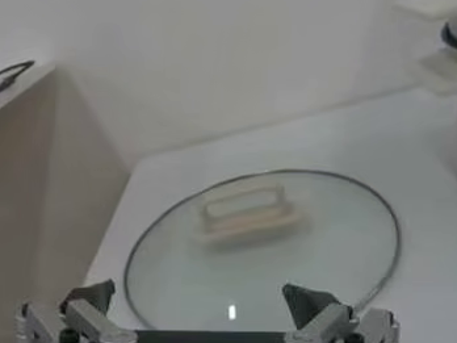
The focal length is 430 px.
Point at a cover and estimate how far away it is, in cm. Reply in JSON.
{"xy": [288, 270], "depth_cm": 40.2}
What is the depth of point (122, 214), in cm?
60.4
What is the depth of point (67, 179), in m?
0.812
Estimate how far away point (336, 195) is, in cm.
47.9
